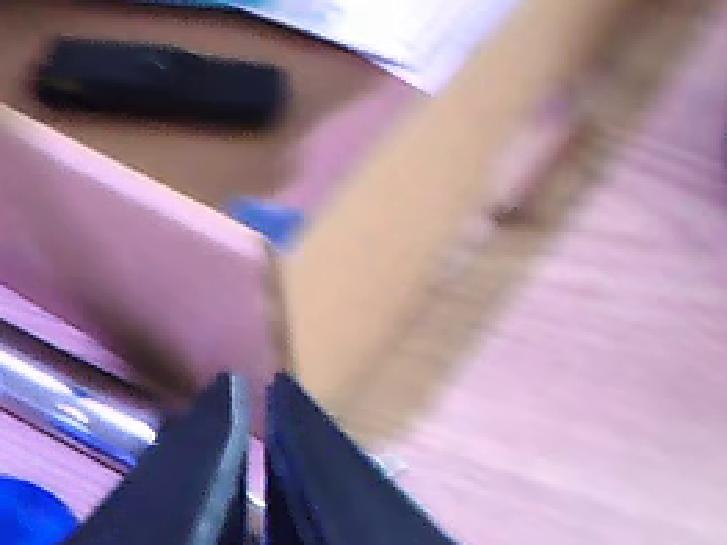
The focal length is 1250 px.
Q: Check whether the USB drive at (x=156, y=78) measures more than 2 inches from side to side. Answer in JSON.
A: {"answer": false}
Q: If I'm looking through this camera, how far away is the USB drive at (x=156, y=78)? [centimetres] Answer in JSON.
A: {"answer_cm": 33.7}
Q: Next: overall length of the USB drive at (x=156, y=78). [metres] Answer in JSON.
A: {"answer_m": 0.071}
